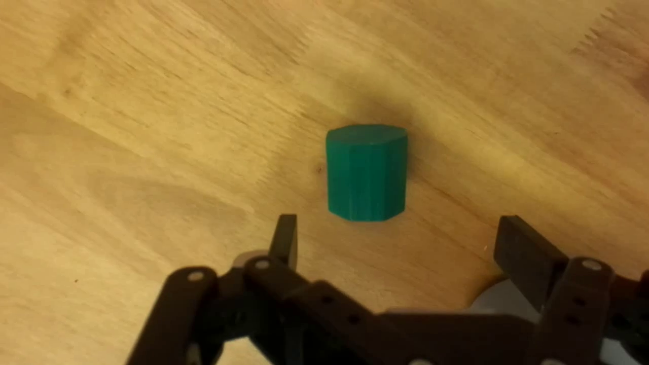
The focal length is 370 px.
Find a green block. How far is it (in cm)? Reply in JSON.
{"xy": [366, 146], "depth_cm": 16.0}
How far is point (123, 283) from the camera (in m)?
0.244
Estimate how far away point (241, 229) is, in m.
0.223
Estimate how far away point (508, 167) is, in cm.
19.6
